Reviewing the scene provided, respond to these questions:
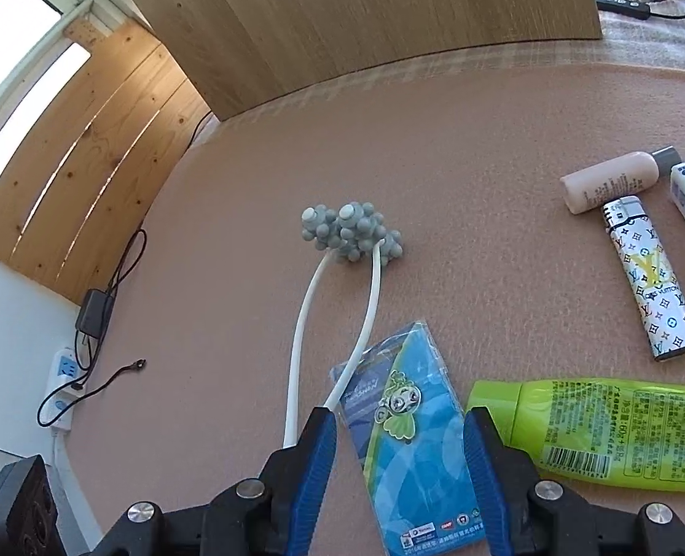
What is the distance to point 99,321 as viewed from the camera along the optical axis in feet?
1.527

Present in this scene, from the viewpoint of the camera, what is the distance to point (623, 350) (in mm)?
126

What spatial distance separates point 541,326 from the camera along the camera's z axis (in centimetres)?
15.4

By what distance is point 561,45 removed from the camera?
0.239 metres

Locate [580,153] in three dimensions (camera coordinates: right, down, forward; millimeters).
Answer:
(135, -78, 182)

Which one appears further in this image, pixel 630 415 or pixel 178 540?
pixel 630 415

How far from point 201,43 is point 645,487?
2.074 feet

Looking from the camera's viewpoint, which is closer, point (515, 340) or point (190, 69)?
point (515, 340)

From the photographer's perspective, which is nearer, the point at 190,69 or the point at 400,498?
the point at 400,498

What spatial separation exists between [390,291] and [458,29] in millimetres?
267

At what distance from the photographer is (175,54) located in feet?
1.572

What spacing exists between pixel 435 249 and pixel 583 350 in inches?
3.91

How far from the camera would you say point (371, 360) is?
190mm

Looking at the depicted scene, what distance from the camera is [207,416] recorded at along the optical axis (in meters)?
0.256

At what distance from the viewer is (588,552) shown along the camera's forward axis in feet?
0.146

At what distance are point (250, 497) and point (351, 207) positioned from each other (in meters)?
0.161

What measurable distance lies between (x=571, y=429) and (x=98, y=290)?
57.8cm

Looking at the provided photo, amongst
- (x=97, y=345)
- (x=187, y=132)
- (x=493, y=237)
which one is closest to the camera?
(x=493, y=237)

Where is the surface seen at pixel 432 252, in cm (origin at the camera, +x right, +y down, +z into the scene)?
(5.0, -1.5, 20.9)

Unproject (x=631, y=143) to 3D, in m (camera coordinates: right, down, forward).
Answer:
(0.163, -0.086, 0.165)

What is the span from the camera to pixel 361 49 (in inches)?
14.16

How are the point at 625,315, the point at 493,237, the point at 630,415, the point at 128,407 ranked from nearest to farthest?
the point at 630,415 < the point at 625,315 < the point at 493,237 < the point at 128,407

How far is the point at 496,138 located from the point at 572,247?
10.1cm
